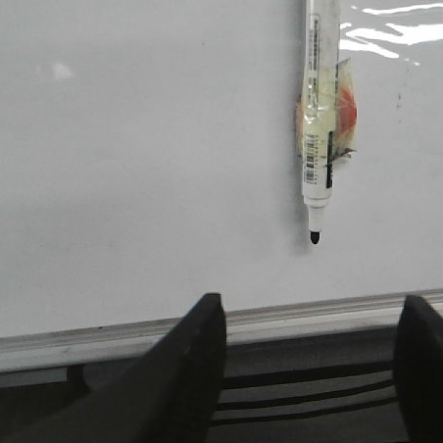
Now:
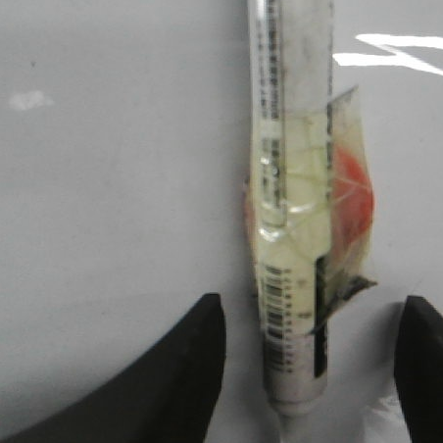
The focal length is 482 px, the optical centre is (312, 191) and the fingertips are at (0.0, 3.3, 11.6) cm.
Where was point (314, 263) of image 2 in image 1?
[328, 133]
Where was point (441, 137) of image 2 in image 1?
[390, 85]
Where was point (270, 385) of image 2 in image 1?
[306, 192]
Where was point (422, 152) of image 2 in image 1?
[381, 92]
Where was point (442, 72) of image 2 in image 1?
[391, 53]
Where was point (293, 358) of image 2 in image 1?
[317, 177]
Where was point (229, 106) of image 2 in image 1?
[287, 67]
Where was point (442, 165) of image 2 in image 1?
[390, 99]
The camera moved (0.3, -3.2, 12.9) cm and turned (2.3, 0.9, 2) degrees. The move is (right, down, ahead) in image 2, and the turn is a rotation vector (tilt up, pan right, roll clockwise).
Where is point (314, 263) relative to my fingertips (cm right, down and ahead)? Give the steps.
Same point in image 1: (328, 133)
Lens distortion: small
With the camera's turn undone = (328, 133) rotated by (-2.3, -0.9, -2) degrees = (319, 152)
Shift in y = 152 - 263 = -111 px
Pixels from centre = 152 - 191 = -39 px
Depth = (focal length * move down - pixels from centre * move ahead) / shift = (482 * (-3.2) - (-39) * 12.9) / (-111) = (-1542.4 - (-503.1)) / (-111) = -1039.3 / (-111) = 9.4 cm
Right of the camera = (x - centre x) * depth / focal length = (314 - 312) * 9.4 / 482 = 0.0 cm
Down from the camera = (y - centre y) * depth / focal length = (263 - 191) * 9.4 / 482 = 1.4 cm
From the fingertips = (right, down, depth) - fingertips = (0.0, 1.4, 9.4) - (0.0, 3.3, 11.6) = (0.0, -1.9, -2.2) cm
Is that point where the fingertips would close? no
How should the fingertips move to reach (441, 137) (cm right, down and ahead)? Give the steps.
Same point in image 1: (390, 85)
Lens distortion: small
With the camera's turn undone = (390, 85) rotated by (-2.3, -0.9, -2) degrees = (378, 103)
Shift in x = 378 - 441 = -63 px
Pixels from centre = 378 - 312 = 66 px
Depth = (focal length * move right - pixels from centre * move ahead) / shift = (482 * 0.3 - 66 * 12.9) / (-63) = (144.6 - 851.4) / (-63) = -706.8 / (-63) = 11.2 cm
Right of the camera = (x - centre x) * depth / focal length = (441 - 312) * 11.2 / 482 = 3.0 cm
Down from the camera = (y - centre y) * depth / focal length = (137 - 191) * 11.2 / 482 = -1.3 cm
From the fingertips = (right, down, depth) - fingertips = (3.0, -1.3, 11.2) - (0.0, 3.3, 11.6) = (3.0, -4.6, -0.4) cm
Is that point where the fingertips would close? no
